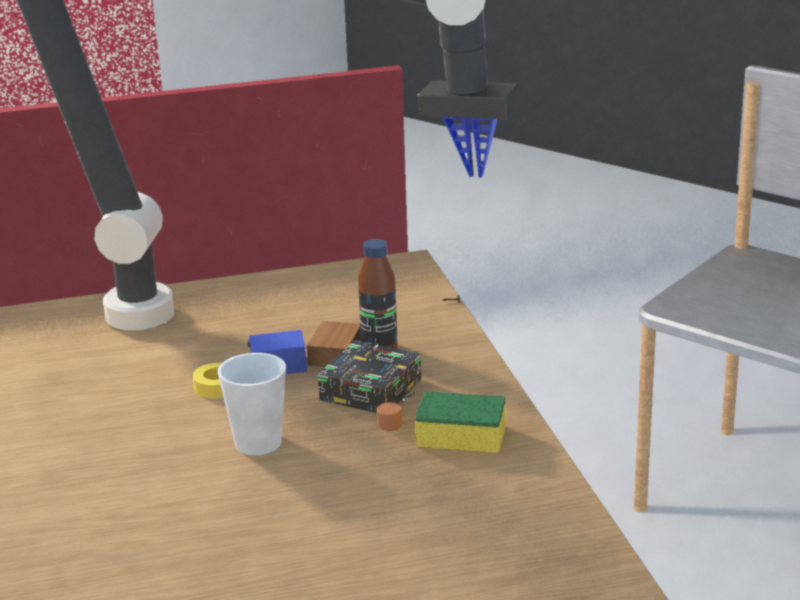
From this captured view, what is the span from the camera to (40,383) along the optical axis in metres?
1.825

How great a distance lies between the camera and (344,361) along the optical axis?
1.772m

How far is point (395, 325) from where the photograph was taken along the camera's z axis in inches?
72.91

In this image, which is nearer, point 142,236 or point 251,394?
point 251,394

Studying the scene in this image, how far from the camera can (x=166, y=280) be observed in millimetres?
2252

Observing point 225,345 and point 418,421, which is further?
point 225,345

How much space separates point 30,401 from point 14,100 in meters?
1.524

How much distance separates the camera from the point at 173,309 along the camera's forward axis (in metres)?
1.981

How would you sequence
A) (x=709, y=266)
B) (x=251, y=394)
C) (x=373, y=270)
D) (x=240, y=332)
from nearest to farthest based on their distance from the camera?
(x=251, y=394), (x=373, y=270), (x=240, y=332), (x=709, y=266)

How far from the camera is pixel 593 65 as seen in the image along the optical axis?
471.9 centimetres

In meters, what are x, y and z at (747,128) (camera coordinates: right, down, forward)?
(0.708, -0.349, 2.947)

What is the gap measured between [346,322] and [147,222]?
0.296m

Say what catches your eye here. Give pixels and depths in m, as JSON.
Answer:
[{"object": "block", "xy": [282, 348], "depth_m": 1.809}, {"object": "box", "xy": [369, 376], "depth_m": 1.736}]

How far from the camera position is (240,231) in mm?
2249

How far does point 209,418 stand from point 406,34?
3624 mm

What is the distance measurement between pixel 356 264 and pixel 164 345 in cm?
34.4

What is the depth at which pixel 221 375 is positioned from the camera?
162.5 cm

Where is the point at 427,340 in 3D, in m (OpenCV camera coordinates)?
(0.036, 0.053, 1.896)
